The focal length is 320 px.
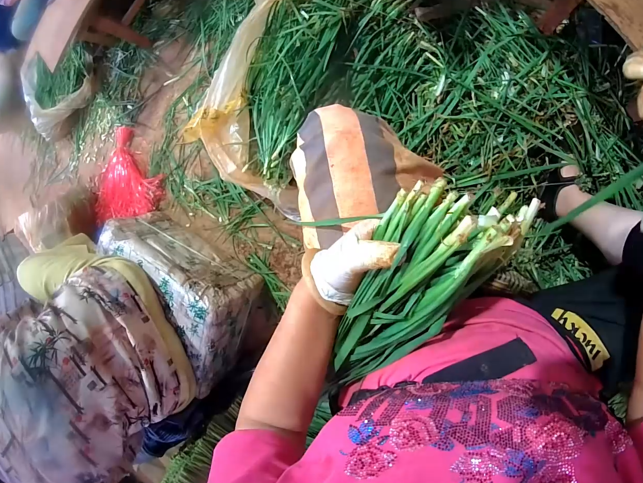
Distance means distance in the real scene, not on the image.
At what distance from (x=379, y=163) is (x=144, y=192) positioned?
89.3 centimetres

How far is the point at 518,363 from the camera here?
0.23 m

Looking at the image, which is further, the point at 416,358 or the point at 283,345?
the point at 283,345

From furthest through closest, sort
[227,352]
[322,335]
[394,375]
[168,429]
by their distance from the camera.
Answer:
[227,352]
[168,429]
[322,335]
[394,375]

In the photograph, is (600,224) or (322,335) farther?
(600,224)

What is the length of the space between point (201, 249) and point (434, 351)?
29.02 inches

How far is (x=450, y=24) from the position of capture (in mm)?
611

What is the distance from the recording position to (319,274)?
298 mm

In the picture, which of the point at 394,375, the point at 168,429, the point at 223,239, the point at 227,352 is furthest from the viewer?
the point at 223,239

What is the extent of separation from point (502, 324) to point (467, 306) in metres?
0.05

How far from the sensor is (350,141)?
1.167ft

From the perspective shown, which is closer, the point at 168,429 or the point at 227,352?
the point at 168,429

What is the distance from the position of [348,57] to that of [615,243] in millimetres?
651

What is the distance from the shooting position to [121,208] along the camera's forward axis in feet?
3.15

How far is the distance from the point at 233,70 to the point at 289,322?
628 mm

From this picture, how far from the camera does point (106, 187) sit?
3.199 ft

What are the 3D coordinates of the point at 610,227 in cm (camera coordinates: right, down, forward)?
(46.5, -2.6, 35.6)

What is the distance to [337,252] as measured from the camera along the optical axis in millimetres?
290

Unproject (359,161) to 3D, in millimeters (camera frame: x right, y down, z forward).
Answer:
(43, -92, 354)

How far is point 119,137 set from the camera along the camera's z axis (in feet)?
3.09

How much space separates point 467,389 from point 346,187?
245mm

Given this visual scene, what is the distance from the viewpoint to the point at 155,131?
3.048 ft

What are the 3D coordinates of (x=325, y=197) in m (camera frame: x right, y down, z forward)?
(0.004, -0.052, 0.370)
